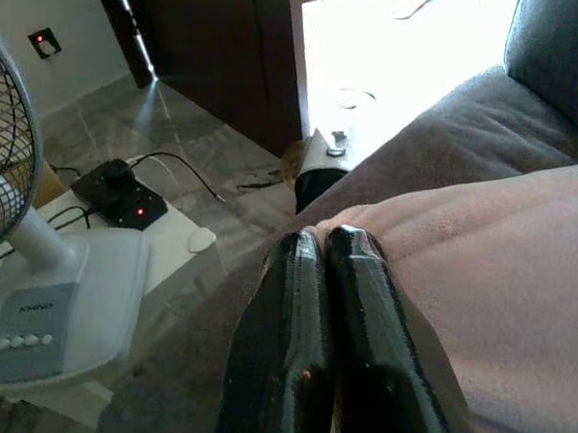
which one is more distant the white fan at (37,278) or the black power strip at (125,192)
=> the black power strip
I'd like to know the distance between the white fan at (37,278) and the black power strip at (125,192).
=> 8.7 in
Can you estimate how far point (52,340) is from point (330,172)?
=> 25.0 in
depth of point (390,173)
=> 16.0 in
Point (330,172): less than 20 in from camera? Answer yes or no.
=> no
